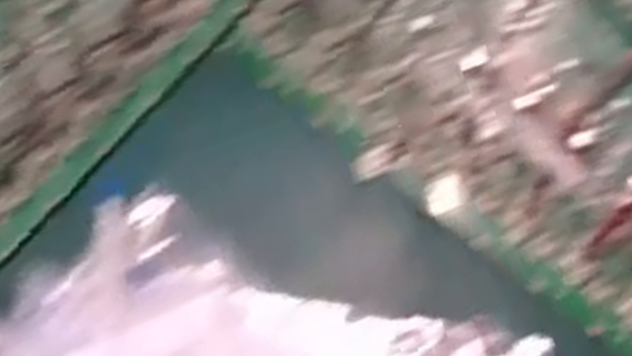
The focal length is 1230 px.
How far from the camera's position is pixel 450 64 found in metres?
0.40

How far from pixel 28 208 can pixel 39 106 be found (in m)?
0.04

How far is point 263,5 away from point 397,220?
0.286 feet

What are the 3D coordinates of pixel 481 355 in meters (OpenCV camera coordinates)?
(0.048, 0.052, 0.357)

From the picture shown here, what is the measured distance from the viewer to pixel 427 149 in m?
0.39

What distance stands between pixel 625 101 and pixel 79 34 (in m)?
0.18

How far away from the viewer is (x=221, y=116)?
40.3cm

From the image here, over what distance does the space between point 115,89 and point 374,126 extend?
0.284ft

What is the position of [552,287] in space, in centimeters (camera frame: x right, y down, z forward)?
(7.3, 3.4, 37.3)

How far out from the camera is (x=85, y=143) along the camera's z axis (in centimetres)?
40.1

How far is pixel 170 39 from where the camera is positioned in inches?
16.29

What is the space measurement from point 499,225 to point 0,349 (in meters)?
0.16

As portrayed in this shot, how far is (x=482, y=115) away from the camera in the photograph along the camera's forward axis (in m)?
0.39

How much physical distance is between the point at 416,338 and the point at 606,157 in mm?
86

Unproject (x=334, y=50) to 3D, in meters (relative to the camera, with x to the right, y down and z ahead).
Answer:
(0.006, -0.042, 0.404)

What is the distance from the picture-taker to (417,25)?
40.2cm

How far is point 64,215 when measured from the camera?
39.4 cm

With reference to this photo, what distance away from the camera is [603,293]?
1.209 ft
